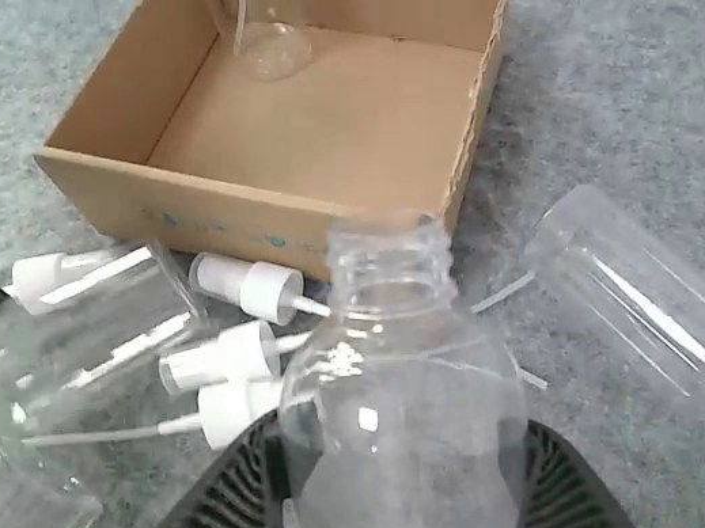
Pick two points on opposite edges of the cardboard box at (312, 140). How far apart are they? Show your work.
Physical span ~ 17.1 cm
Edge pixels: (46, 140), (477, 140)
Apparent span = 477 - 46 = 431 px
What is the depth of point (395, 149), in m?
0.307
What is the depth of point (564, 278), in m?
0.267
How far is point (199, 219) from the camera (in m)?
0.240
